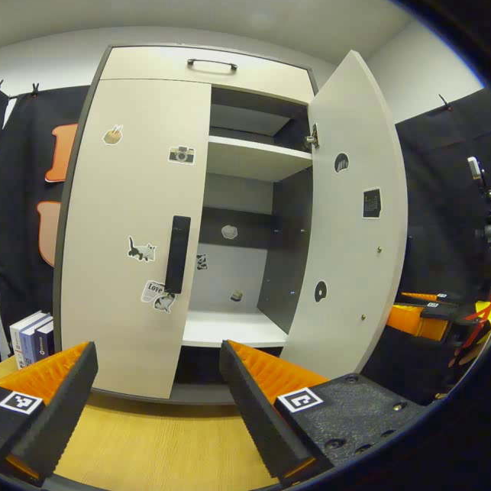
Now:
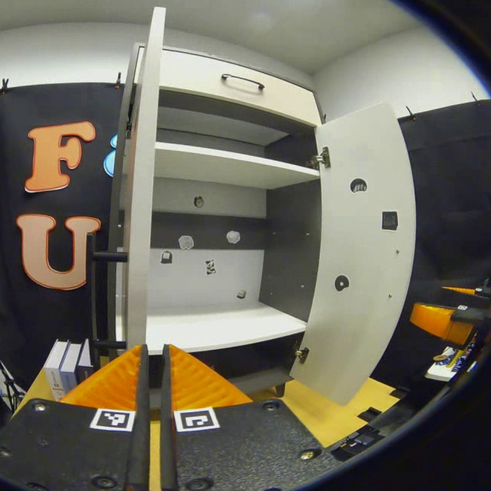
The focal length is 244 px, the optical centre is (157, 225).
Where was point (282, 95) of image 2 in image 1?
[261, 74]
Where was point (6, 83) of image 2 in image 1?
[36, 87]
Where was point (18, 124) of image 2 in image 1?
[45, 123]
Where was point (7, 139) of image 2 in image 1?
[35, 136]
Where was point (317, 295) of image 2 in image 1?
[299, 305]
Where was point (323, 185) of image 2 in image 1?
[314, 169]
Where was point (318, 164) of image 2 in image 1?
[310, 146]
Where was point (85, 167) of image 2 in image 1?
hidden
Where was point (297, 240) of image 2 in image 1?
[292, 239]
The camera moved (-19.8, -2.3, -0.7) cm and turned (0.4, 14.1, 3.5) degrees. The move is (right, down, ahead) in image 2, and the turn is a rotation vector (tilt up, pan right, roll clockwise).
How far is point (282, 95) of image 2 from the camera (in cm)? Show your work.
In image 1: (261, 74)
Lens distortion: too large to triangulate
Depth by eye: about 48.1 cm
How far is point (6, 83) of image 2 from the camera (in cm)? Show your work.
In image 1: (36, 87)
Lens distortion: too large to triangulate
Depth by eye: about 81.0 cm
